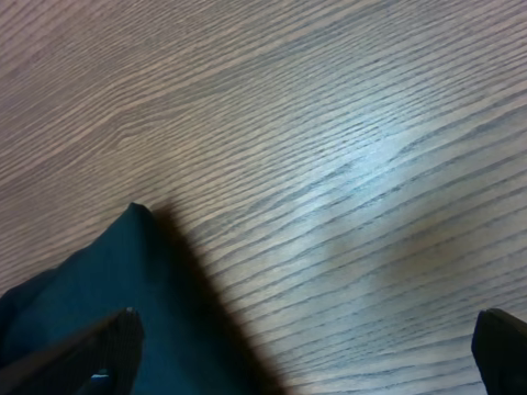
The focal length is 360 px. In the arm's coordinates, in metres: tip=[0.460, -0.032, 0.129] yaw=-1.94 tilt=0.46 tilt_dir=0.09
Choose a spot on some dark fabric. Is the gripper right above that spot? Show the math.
Dark fabric: at (124, 273)
Spot straight below the gripper: (355, 247)
Gap right in the image ~ -0.139 m
Gap up in the image ~ -0.016 m
Image right, in the arm's axes = (cos(yaw), sin(yaw)) = (cos(-1.94), sin(-1.94)) = (-0.361, -0.933)
Image up, in the arm's axes = (-sin(yaw), cos(yaw)) = (0.933, -0.361)
Move = gap right * image right + gap up * image up = -0.139 * (-0.361, -0.933) + (-0.016) * (0.933, -0.361) = (0.035, 0.135) m
New position = tip + move = (0.460, -0.032) + (0.035, 0.135) = (0.495, 0.103) m
Length of the move = sqrt(0.035**2 + 0.135**2) = 0.139 m
Lined up (within 0.02 m)? 0.139 >= 0.02, so no
